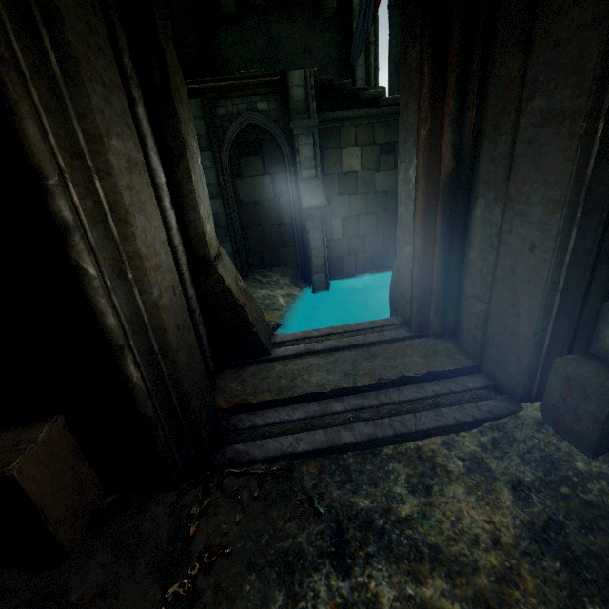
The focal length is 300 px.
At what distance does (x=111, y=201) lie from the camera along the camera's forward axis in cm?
150

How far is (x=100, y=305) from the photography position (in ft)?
4.96

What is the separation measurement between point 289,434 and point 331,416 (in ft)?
1.25

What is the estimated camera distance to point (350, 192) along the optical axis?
31.9ft

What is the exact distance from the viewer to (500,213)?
2.37 m

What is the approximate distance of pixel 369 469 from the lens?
214 centimetres

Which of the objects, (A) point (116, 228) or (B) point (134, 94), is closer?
(A) point (116, 228)

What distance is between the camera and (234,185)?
9.50m

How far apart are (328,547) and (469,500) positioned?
0.91m

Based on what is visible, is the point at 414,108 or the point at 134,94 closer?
the point at 134,94

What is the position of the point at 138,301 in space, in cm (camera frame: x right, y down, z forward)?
(-91, -2, 167)

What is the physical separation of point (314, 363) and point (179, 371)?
1.54m

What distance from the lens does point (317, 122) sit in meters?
8.30

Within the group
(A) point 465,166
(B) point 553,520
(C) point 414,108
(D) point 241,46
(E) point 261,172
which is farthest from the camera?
(D) point 241,46

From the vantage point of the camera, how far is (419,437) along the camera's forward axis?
2.33 m

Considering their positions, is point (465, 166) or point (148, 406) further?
point (465, 166)

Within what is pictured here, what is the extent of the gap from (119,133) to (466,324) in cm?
315

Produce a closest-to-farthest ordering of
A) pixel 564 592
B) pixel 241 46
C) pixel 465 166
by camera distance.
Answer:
pixel 564 592 < pixel 465 166 < pixel 241 46

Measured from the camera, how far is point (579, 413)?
6.07 ft

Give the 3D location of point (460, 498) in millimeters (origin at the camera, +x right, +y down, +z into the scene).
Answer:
(965, 1201, 1889)

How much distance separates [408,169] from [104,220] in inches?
112

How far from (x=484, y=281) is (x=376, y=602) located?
2.38 metres

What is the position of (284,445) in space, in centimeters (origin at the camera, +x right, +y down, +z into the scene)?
(-15, 106, 228)
